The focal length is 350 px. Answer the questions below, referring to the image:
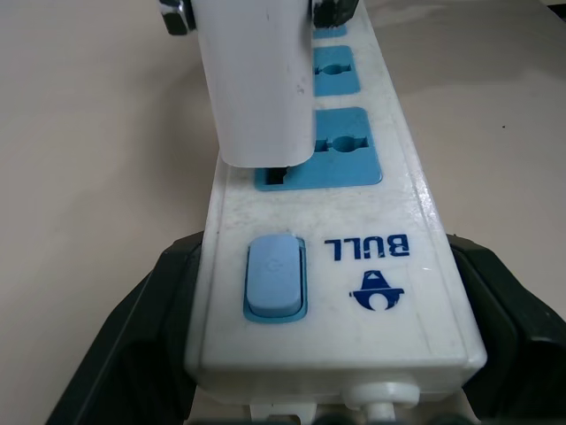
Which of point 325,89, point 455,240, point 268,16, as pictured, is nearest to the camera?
point 268,16

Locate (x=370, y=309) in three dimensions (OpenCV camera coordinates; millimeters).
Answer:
(17, 18, 66)

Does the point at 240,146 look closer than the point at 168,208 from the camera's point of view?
Yes

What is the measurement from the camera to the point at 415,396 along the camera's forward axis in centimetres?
6.6

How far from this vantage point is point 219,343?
0.065 m

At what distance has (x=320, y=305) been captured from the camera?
2.68 inches

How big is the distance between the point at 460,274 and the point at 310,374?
3.9 centimetres

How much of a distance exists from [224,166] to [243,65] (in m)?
0.035

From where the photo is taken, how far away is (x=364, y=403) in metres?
0.065

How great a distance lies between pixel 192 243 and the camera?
0.081 metres

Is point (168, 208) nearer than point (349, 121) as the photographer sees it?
No

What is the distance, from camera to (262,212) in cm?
8.2

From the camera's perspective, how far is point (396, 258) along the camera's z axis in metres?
0.072

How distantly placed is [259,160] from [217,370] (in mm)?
43

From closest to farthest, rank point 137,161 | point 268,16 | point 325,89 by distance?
1. point 268,16
2. point 325,89
3. point 137,161

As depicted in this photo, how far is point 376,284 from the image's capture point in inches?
2.73

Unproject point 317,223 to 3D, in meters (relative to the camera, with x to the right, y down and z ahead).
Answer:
(0.008, 0.002, 0.079)

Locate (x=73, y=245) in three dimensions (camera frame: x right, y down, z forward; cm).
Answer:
(-7.3, 1.1, 12.0)

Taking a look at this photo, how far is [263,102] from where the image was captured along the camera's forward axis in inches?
2.56

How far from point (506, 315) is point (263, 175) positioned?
0.194 feet

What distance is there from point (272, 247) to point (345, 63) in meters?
0.079

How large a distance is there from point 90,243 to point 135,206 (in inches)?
0.77

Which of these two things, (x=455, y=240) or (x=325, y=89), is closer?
(x=455, y=240)
